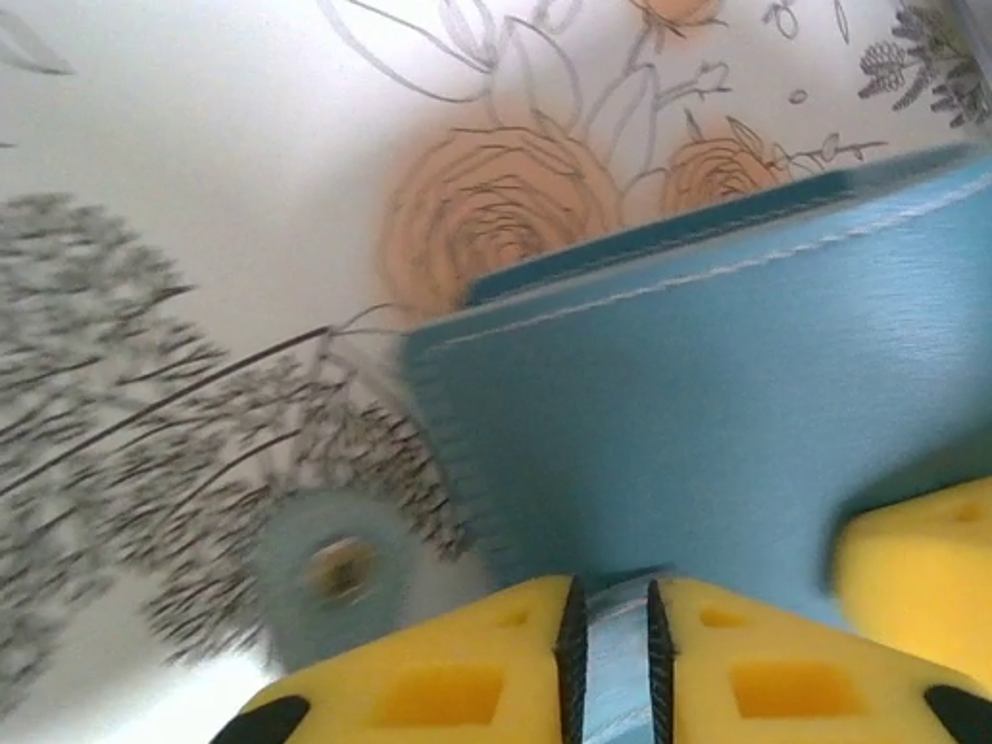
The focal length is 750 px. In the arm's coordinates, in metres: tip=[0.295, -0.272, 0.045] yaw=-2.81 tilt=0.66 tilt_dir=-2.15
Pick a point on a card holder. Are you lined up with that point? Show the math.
Card holder: pixel (693, 393)
Spot straight below the gripper: (607, 605)
Gap right in the image ≈ 0.007 m
Gap up in the image ≈ 0.028 m
Image right, in the arm's axes = (cos(yaw), sin(yaw)) = (cos(-2.81), sin(-2.81)) = (-0.946, -0.326)
Image up, in the arm's axes = (-sin(yaw), cos(yaw)) = (0.326, -0.946)
Move = gap right · image right + gap up · image up = 0.007 · (-0.946, -0.326) + 0.028 · (0.326, -0.946) = (0.003, -0.029) m
Target = tip + move = (0.295, -0.272) + (0.003, -0.029) = (0.298, -0.301) m
Length of the move = √(0.003² + (-0.029)²) = 0.029 m
Lined up (within 0.02 m)? 0.029 ≥ 0.02, so no
